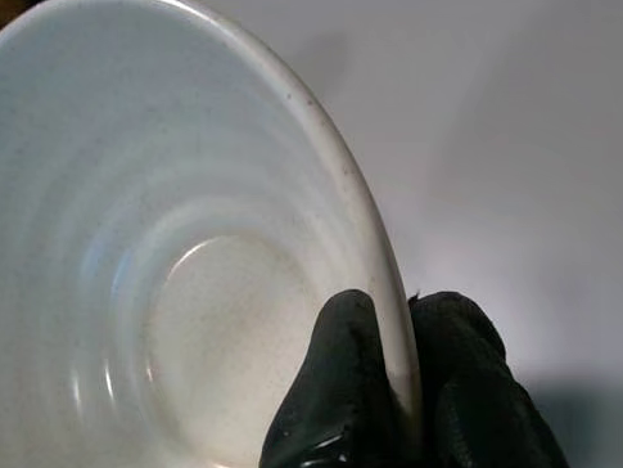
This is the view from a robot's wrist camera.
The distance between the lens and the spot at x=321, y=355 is 71 mm.
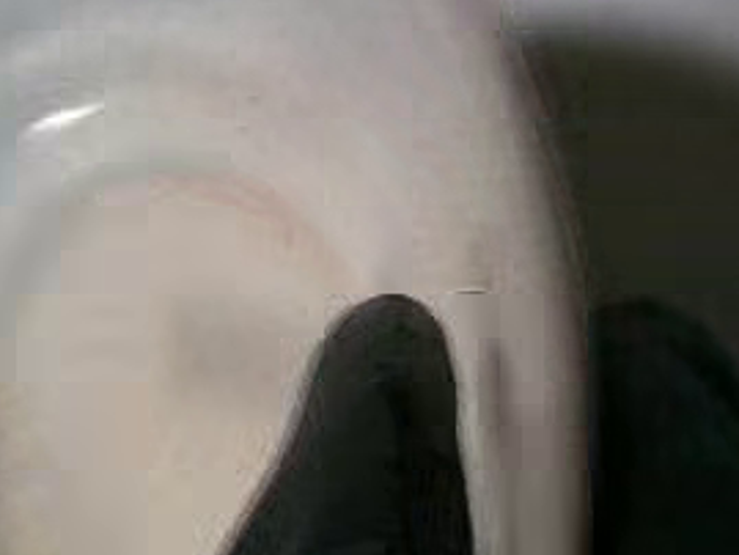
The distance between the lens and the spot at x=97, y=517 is 146 mm.
